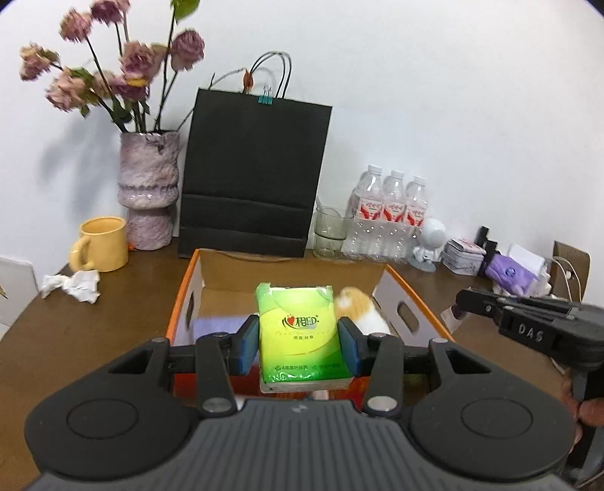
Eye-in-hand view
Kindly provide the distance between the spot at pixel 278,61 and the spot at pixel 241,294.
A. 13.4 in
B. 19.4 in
B. 19.4 in

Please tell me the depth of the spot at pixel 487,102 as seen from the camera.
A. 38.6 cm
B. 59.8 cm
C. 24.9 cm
B. 59.8 cm

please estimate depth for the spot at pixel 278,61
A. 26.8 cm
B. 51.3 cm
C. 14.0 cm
B. 51.3 cm

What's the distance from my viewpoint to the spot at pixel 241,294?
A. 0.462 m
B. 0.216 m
A. 0.462 m

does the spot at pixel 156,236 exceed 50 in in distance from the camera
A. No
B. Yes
A. No

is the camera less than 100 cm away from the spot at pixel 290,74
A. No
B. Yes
B. Yes

